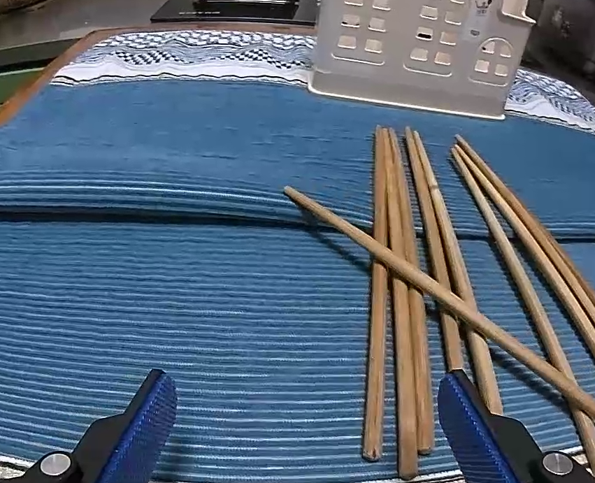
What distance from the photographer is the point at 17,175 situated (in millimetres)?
219

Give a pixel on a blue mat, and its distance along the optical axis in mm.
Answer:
(166, 301), 192 mm

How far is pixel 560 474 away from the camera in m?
0.063

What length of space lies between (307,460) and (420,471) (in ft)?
0.143

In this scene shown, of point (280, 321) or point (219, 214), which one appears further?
point (219, 214)

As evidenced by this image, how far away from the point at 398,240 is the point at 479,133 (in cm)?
19.0

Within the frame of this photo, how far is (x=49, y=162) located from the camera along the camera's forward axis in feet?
0.761

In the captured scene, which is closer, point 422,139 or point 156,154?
point 156,154

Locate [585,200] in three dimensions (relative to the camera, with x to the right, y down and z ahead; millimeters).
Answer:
(223, -35, 281)

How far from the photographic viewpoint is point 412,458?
14.2 cm

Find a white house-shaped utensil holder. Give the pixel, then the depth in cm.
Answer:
(417, 29), 31.4 cm

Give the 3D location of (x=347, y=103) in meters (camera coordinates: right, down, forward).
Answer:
(0.042, -0.117, 0.353)

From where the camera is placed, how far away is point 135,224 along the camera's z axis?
22.9 cm

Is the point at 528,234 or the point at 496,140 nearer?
the point at 528,234

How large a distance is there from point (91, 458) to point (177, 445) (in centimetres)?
7.8

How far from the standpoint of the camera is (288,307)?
19.7cm

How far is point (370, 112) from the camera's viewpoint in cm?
34.5

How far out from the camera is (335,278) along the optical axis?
0.700 ft

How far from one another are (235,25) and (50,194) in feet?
1.677
